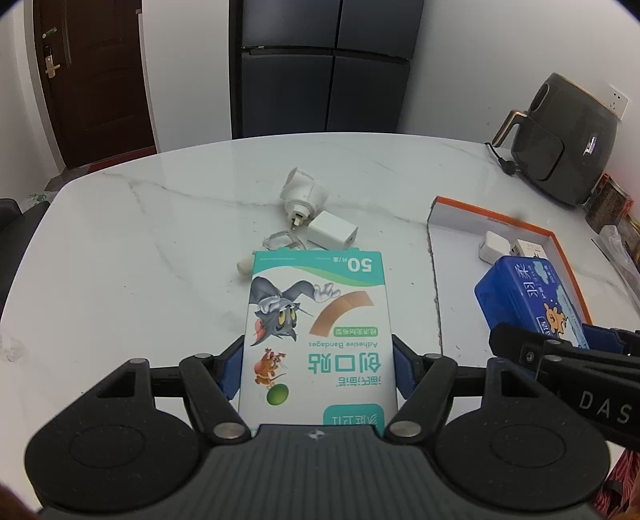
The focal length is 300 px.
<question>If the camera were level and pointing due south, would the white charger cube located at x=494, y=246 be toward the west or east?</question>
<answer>west</answer>
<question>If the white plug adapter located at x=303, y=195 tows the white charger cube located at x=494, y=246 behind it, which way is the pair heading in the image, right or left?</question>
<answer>left</answer>
